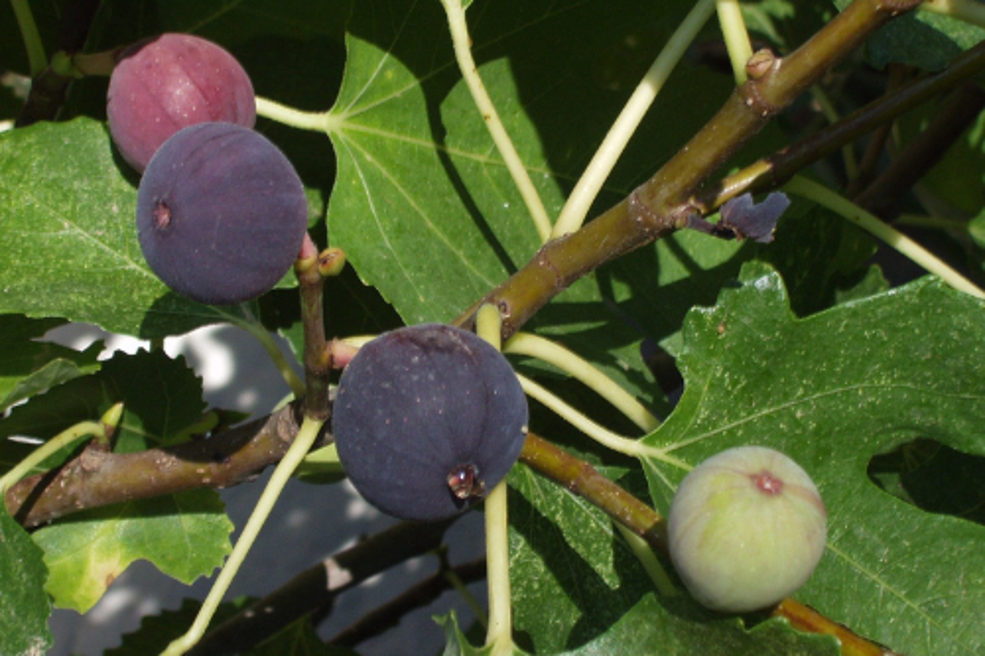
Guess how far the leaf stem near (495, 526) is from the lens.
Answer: 34.8 centimetres
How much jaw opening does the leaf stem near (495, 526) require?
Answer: 0.5 centimetres
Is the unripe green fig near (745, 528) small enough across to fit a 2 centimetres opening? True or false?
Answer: false
